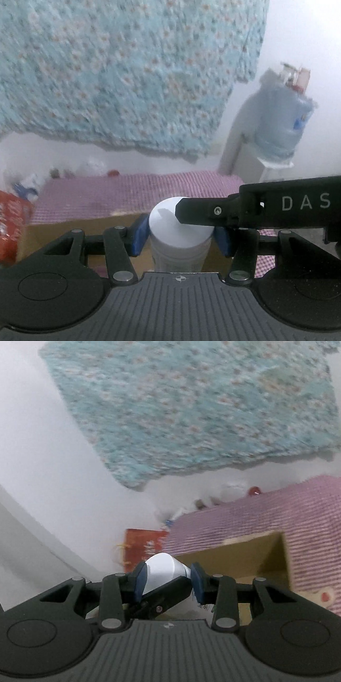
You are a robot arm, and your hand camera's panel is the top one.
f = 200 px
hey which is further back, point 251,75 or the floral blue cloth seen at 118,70 point 251,75
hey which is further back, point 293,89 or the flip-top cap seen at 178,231 point 293,89
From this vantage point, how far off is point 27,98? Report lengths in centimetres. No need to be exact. That's 67 cm.
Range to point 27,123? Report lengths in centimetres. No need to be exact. About 73 cm from the camera.
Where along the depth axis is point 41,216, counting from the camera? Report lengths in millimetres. 369 mm or so.
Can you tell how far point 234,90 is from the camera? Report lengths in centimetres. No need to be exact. Around 88 cm.
